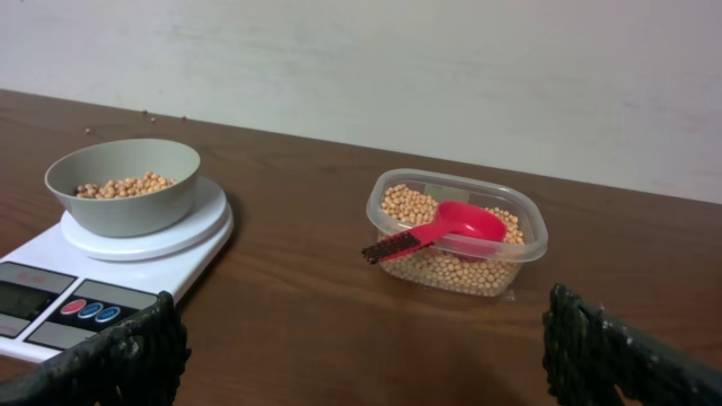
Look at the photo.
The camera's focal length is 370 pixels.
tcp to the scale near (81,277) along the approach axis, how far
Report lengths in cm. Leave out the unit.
16.8
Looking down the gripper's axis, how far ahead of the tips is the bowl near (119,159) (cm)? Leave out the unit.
27.1
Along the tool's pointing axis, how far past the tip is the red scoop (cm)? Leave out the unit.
23.0
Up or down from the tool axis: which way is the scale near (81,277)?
down
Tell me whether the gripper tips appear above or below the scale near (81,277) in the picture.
below
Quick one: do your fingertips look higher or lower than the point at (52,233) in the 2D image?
lower
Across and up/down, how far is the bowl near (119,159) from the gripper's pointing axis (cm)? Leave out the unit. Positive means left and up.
+23.8, -4.1
